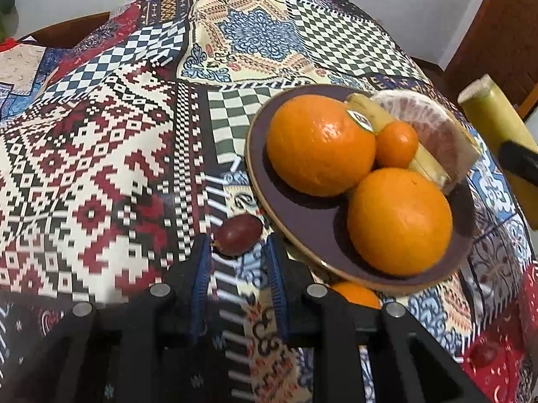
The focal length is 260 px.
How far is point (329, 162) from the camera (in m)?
0.129
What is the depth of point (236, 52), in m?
0.279
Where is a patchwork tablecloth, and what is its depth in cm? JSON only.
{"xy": [91, 164], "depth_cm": 13.7}
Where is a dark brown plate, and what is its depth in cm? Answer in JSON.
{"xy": [307, 223], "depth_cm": 14.2}
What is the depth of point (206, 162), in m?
0.168
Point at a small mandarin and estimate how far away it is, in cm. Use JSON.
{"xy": [396, 144], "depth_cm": 13.6}
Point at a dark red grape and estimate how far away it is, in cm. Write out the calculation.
Pixel: (240, 229)
Opposite edges: (229, 218), (246, 252)
Size in pixels = sqrt((246 - 229)**2 + (252 - 218)**2) = 38 px
Actual size ~ 1.9 cm
Distance = focal length * actual size / size in pixels = 260 * 1.9 / 38 = 13.0 cm
